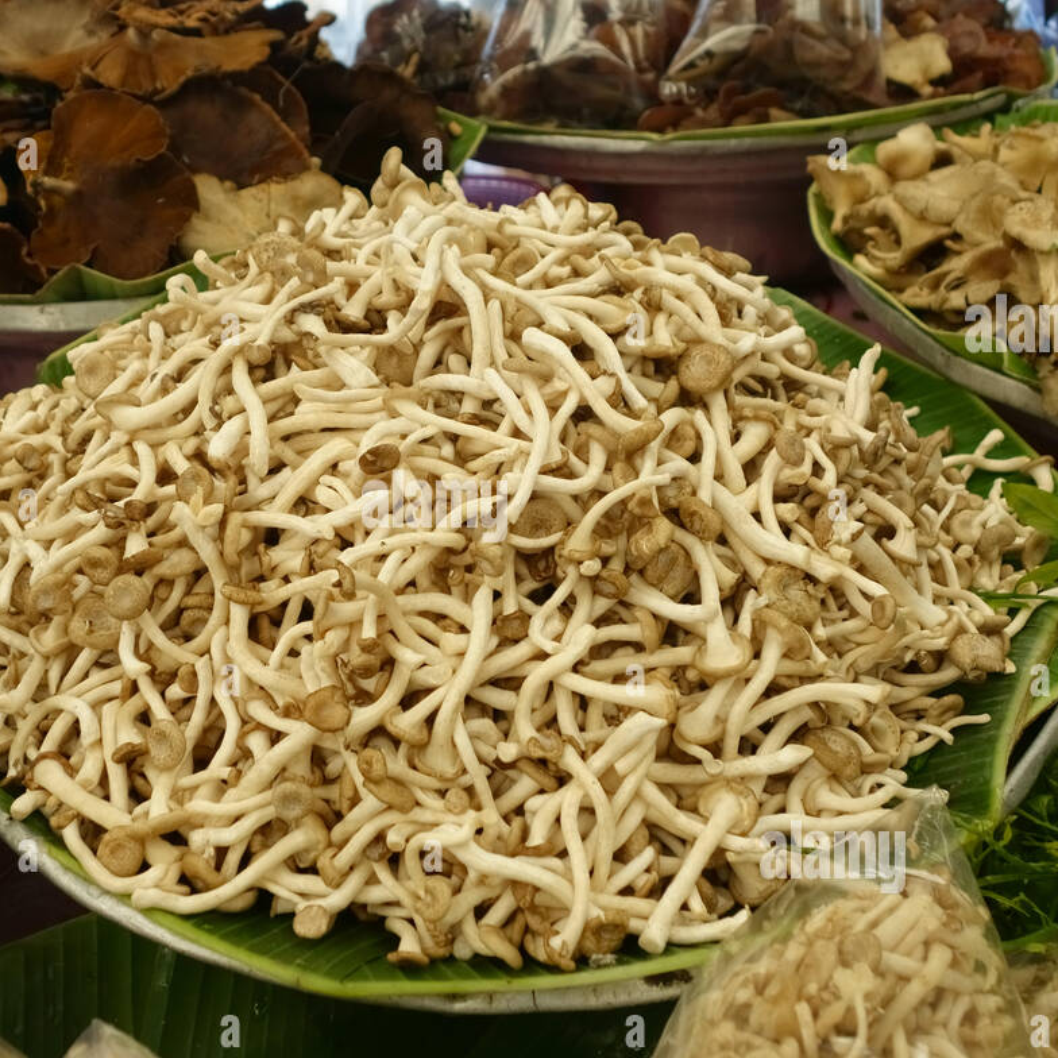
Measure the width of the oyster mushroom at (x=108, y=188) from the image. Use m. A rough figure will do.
~0.09 metres
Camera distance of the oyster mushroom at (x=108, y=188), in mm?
~946 millimetres
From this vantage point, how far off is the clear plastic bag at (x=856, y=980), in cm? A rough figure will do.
~49 centimetres
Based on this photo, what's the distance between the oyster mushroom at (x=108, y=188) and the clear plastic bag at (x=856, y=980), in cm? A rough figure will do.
~64 centimetres
